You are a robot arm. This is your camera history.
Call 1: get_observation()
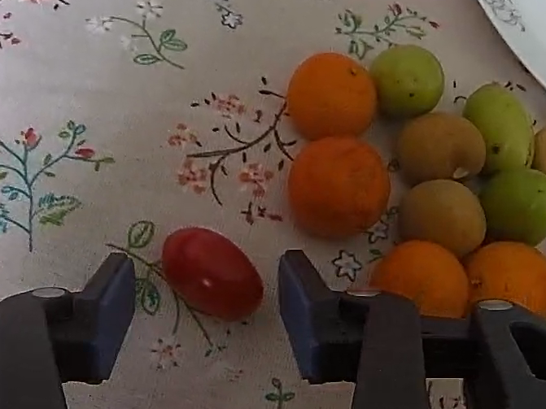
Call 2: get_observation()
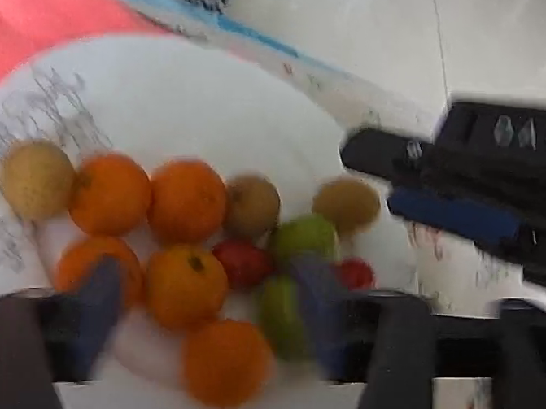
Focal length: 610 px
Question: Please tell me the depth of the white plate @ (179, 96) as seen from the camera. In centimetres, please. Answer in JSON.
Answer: {"result_cm": 29.1}

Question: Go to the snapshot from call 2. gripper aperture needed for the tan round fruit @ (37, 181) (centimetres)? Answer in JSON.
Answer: {"result_cm": 2.7}

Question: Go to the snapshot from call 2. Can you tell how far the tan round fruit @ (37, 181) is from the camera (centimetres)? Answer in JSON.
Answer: {"result_cm": 20.3}

